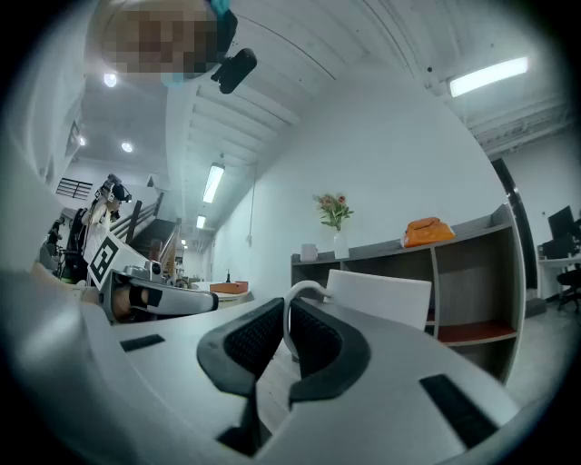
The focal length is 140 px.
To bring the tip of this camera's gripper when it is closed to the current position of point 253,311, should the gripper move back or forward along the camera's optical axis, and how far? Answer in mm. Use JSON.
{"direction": "back", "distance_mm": 25}

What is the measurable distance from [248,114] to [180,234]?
165.87 inches

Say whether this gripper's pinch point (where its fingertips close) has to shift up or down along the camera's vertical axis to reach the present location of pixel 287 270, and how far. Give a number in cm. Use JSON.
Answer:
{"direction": "down", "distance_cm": 23.3}

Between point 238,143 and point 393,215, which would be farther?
point 238,143

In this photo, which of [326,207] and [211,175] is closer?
[326,207]

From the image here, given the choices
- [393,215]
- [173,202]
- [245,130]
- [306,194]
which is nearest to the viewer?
[393,215]

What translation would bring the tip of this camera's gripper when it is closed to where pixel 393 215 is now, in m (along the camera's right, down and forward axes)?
(0.439, -0.120, 0.384)

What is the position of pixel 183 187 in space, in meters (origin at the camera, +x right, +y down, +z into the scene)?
(-2.470, -1.032, 2.644)

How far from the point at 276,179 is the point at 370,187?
1.080m

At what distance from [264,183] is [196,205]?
2.968 m

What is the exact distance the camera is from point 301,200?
102.2cm

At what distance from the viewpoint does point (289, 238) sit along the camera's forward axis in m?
1.058

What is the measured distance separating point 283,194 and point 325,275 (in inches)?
33.33

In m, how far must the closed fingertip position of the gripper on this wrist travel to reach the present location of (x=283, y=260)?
0.966

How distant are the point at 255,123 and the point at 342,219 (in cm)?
189.6

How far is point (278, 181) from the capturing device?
4.599 ft

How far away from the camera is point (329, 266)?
0.668 m

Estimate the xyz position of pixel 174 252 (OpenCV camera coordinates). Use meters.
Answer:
(-3.571, 0.628, 3.495)

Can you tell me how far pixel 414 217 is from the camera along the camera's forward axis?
1.381 ft

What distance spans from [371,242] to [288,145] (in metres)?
1.390

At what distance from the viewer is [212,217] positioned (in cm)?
405.0

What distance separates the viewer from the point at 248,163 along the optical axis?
232.5cm

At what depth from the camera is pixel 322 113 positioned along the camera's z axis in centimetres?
100.6

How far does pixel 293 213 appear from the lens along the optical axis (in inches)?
42.20

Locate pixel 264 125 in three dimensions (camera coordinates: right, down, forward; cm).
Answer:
(-35.8, -150.4, 164.3)

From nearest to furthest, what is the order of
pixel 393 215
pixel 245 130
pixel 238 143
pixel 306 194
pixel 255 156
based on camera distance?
1. pixel 393 215
2. pixel 306 194
3. pixel 245 130
4. pixel 238 143
5. pixel 255 156

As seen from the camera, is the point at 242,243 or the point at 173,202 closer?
the point at 242,243
